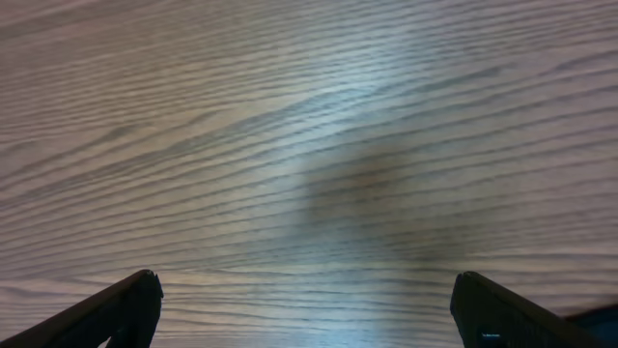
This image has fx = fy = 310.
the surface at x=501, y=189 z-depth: 20.1 centimetres
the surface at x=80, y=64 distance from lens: 24.2 centimetres
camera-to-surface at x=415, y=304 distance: 22.0 centimetres
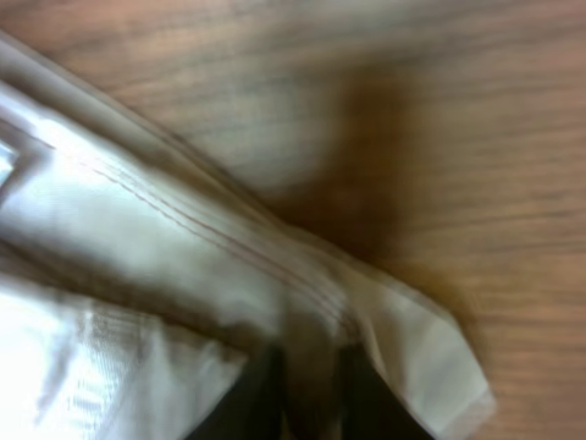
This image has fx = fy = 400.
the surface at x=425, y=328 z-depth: 12.0 centimetres
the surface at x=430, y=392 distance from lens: 12.4 centimetres
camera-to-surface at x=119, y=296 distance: 11.5 centimetres
